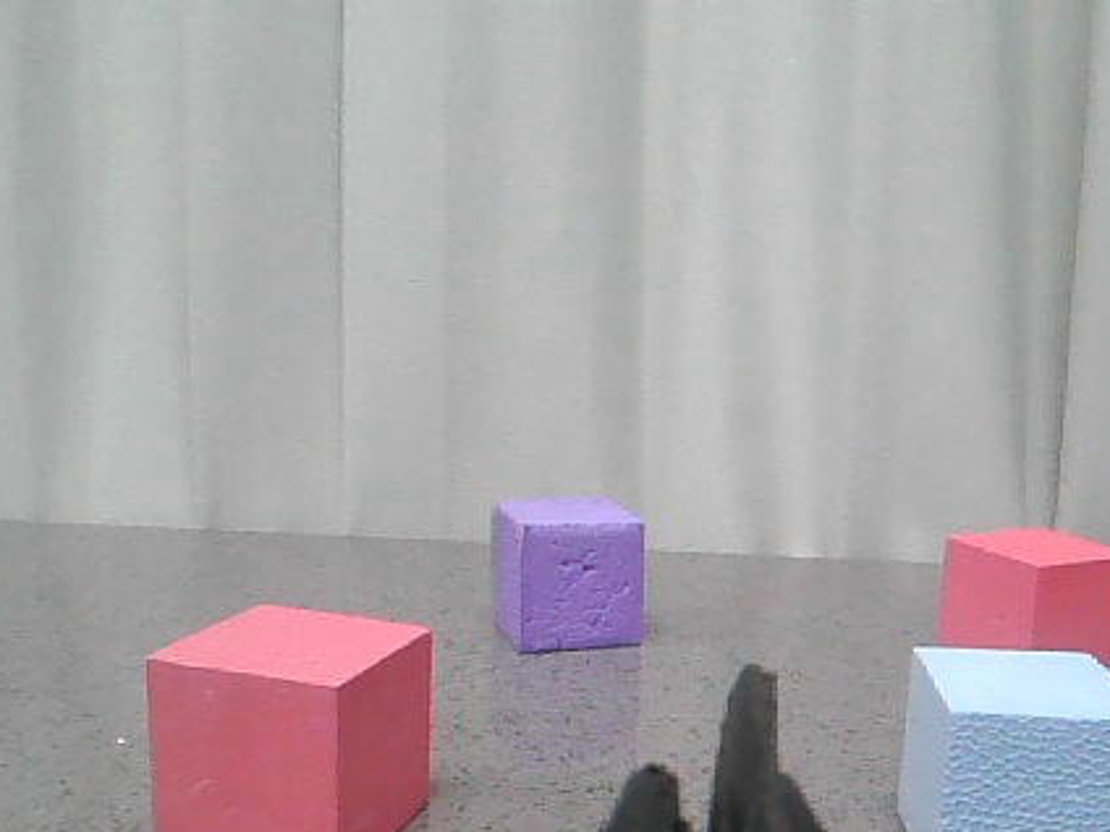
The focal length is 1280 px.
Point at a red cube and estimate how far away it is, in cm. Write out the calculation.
Pixel: (291, 741)
Edge pixels: (150, 745), (430, 745)
Span in the image = 430 - 150 = 280 px
Physical span: about 8.2 cm
Distance = focal length * physical span / span in the image = 1280 * 8.2 / 280 = 37.5 cm
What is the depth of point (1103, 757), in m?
0.37
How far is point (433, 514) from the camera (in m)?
0.80
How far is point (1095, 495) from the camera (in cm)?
79.3
